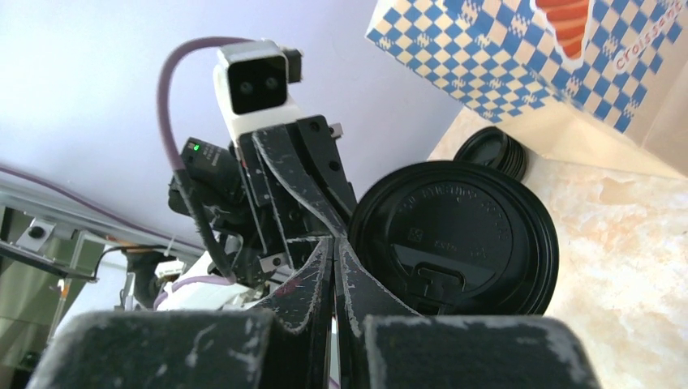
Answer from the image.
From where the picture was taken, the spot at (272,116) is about 253 mm away.
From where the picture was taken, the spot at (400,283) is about 165 mm away.
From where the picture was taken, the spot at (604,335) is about 312 mm away.
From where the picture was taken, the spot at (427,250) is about 164 mm away.
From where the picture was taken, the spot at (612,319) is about 310 mm away.
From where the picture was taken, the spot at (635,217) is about 323 mm away.
